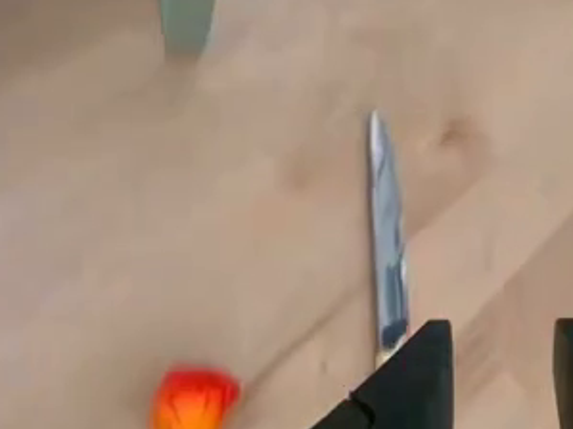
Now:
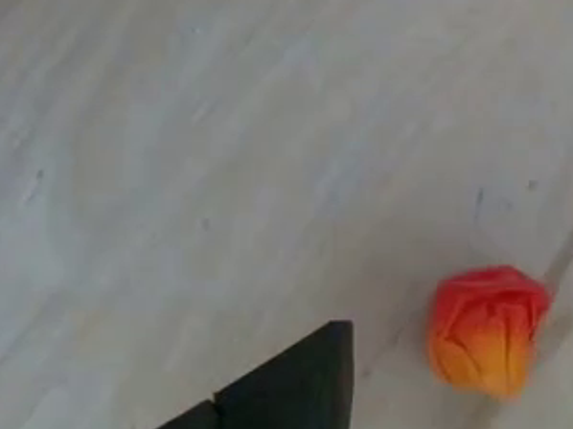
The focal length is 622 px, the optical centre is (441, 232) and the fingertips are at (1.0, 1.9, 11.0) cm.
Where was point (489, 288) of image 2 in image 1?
[201, 375]
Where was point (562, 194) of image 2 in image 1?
[271, 335]
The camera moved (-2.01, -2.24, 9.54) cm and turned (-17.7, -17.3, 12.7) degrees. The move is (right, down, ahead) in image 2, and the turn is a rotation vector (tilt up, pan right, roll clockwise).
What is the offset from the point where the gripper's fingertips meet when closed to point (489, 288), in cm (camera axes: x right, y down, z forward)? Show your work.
Match in image 1: (201, 375)
Lens distortion: small
Corrected for the turn = (201, 375) rotated by (17.7, 17.3, -12.7) degrees = (416, 203)
Disparity in y = 203 - 288 = -85 px
Pixels from centre = 203 - 232 = -29 px
Depth = (focal length * move down - pixels from centre * move ahead) / disparity = (622 * (-2.24) - (-29) * 9.54) / (-85) = (-1393.28 - (-276.66)) / (-85) = -1116.62 / (-85) = 13.1 cm
Right of the camera = (x - centre x) * depth / focal length = (489 - 441) * 13.1 / 622 = 1.0 cm
Down from the camera = (y - centre y) * depth / focal length = (288 - 232) * 13.1 / 622 = 1.2 cm
Offset = (right, down, depth) - fingertips = (1.0, 1.2, 13.1) - (1.0, 1.9, 11.0) = (0.0, -0.7, 2.1) cm
Between the fingers? no
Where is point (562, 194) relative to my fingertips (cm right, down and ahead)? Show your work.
Match in image 1: (271, 335)
Lens distortion: small
Corrected for the turn = (271, 335) rotated by (17.7, 17.3, -12.7) degrees = (468, 154)
Disparity in x = 468 - 562 = -94 px
Pixels from centre = 468 - 441 = 27 px
Depth = (focal length * move right - pixels from centre * move ahead) / disparity = (622 * (-2.01) - 27 * 9.54) / (-94) = (-1250.22 - 257.58) / (-94) = -1507.8 / (-94) = 16.0 cm
Right of the camera = (x - centre x) * depth / focal length = (562 - 441) * 16.0 / 622 = 3.1 cm
Down from the camera = (y - centre y) * depth / focal length = (194 - 232) * 16.0 / 622 = -1.0 cm
Offset = (right, down, depth) - fingertips = (3.1, -1.0, 16.0) - (1.0, 1.9, 11.0) = (2.1, -2.9, 5.0) cm
Between the fingers? no
